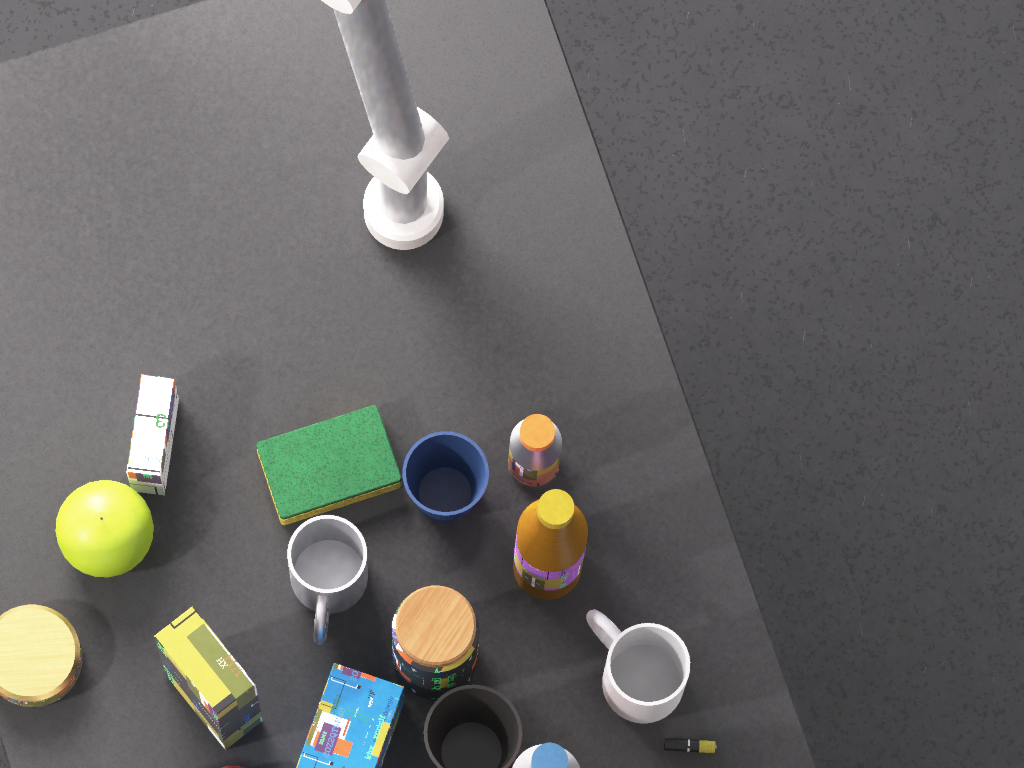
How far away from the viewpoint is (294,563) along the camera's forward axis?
372.7cm

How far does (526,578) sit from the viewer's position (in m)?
3.687

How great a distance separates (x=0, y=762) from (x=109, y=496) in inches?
28.59

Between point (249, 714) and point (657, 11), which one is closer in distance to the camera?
point (249, 714)

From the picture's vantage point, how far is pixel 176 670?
3583 millimetres

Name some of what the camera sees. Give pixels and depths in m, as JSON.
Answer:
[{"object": "bottle", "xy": [534, 452], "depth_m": 3.660}, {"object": "sponge", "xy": [329, 465], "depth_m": 3.734}]

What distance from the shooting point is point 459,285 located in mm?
3808

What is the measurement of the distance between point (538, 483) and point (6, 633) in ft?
1.568

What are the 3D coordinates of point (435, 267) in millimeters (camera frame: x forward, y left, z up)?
(3812, 68, 104)

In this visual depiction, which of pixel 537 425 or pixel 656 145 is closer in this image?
pixel 537 425

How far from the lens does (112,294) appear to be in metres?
3.799

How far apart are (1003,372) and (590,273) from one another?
77.9cm

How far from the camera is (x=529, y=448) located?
3650mm

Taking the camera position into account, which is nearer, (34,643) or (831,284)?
(34,643)

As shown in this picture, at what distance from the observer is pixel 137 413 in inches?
145.54

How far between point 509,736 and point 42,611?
1.367ft

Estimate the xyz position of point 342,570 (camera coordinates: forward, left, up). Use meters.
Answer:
(3.736, 0.148, -0.163)

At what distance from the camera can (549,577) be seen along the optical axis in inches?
143.60
